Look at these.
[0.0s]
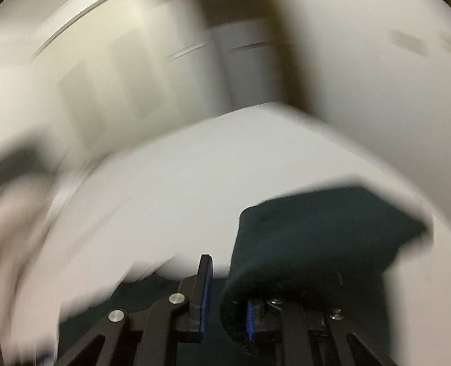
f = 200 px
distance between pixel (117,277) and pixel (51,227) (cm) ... 63.1
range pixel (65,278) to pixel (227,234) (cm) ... 40.4
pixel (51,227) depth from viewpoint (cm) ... 60.0
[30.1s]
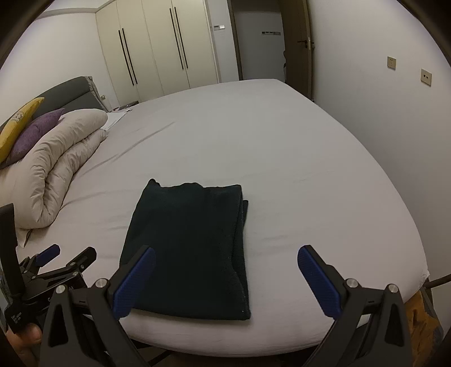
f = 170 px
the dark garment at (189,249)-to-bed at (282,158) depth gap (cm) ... 16.8
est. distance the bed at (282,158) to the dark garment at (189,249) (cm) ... 33.8
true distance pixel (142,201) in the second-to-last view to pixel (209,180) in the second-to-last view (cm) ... 18.5
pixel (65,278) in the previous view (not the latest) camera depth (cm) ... 31.9
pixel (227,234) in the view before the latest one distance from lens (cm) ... 29.6
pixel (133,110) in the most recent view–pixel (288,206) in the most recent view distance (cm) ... 156.2
